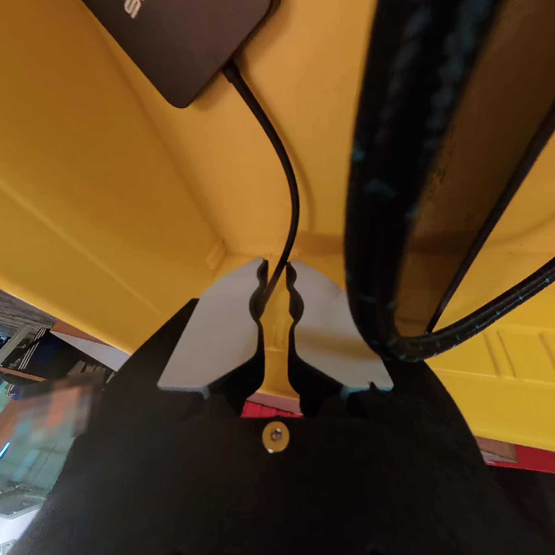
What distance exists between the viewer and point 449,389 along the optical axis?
11.5cm

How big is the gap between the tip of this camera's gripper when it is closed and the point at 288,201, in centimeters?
3.9

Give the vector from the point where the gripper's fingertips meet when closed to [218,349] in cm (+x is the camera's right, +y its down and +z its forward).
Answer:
(-1.8, 3.2, -7.0)

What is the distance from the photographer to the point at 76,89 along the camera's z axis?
92 millimetres

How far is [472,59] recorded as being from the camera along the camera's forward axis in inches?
1.22

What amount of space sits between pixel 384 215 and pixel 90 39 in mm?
141

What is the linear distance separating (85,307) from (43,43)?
0.098 metres

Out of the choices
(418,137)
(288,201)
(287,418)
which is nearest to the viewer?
(418,137)

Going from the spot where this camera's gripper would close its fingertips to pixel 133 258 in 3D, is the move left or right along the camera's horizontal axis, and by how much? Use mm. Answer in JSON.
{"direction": "left", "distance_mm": 74}

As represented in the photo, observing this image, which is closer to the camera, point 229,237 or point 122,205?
point 122,205

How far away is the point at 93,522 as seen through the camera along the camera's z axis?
39 millimetres

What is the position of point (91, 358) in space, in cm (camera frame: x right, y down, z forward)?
(-228.6, 99.9, 285.8)

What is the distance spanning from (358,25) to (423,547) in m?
0.137

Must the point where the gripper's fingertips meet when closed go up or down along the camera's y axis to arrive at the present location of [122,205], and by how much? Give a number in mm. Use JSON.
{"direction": "up", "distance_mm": 26}

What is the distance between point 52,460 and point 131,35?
6.944 meters

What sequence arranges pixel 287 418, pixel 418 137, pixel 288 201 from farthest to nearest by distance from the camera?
pixel 288 201, pixel 287 418, pixel 418 137

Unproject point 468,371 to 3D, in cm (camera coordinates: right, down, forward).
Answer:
(9.6, 4.7, 11.7)

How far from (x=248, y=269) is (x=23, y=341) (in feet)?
21.849

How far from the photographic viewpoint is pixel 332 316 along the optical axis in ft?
0.286

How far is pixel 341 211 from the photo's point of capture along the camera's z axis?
0.470ft

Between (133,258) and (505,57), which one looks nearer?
(505,57)

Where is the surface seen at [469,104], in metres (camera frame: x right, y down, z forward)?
(0.067, -0.060, 0.081)

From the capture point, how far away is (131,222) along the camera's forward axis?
0.117 meters

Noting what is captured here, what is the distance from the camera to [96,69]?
98mm

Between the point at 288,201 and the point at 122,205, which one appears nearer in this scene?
the point at 122,205

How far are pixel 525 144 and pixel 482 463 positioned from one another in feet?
0.361

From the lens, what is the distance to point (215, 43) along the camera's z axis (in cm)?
8.5
